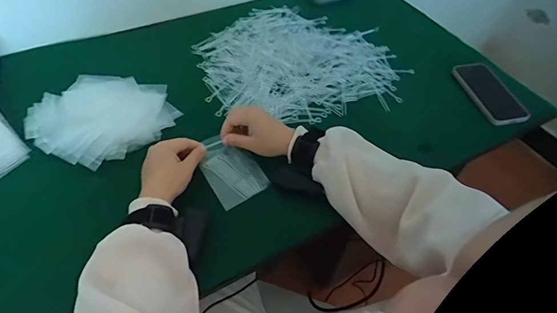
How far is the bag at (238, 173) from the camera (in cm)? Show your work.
Edges: (216, 145), (249, 198)
Real size across the line of sight ≈ 9.6 cm
Size in the image = √((249 - 216)² + (198 - 145)²) = 62 px
Focal length ≈ 350 px
Depth = focal length × real size / size in the image = 350 × 9.6 / 62 = 54.2 cm
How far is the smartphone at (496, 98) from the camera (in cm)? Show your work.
Edges: (461, 65), (515, 123)
Real size across the line of sight ≈ 15.4 cm
Size in the image = √((515 - 461)² + (123 - 65)²) = 79 px
Depth = focal length × real size / size in the image = 350 × 15.4 / 79 = 68.2 cm
